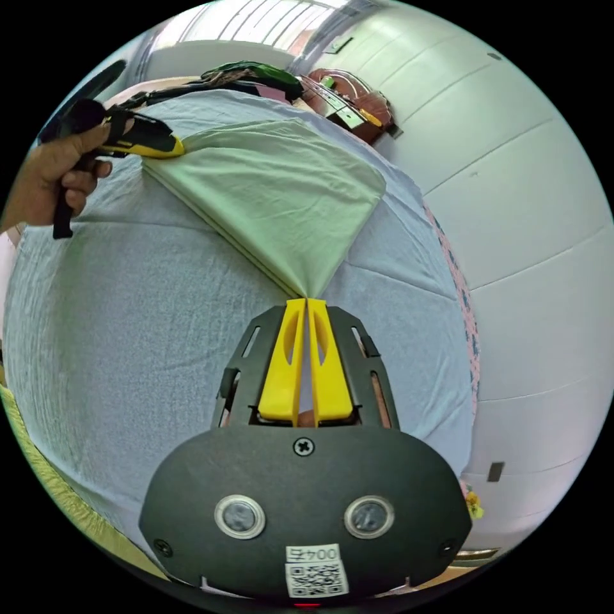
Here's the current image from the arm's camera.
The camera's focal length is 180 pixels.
So how far away from us is the surface at x=188, y=212 in this picture? I need it in cm. Tell me briefly.

14.8 centimeters from the camera.

Could you estimate how far the surface at x=177, y=303 is from the camera? I need it in cm. Tell me briefly.

Depth: 12.8 centimeters.

Tell me the distance from the viewpoint to the surface at x=338, y=300. I need it in cm. Answer in a sentence.

The depth is 21.0 centimeters.

